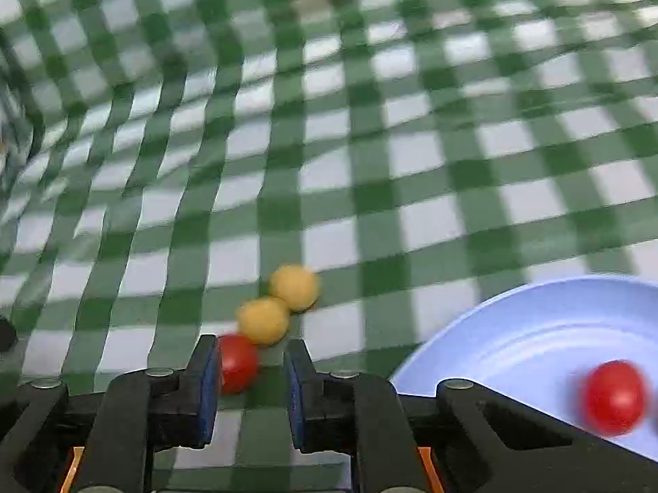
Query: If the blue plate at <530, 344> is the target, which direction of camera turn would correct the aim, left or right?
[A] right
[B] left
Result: A
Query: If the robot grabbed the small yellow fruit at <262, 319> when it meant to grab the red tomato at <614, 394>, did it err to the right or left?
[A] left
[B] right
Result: A
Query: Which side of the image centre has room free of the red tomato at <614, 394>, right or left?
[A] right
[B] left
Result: B
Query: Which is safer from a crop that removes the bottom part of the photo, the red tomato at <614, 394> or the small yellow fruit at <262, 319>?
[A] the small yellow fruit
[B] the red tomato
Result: A
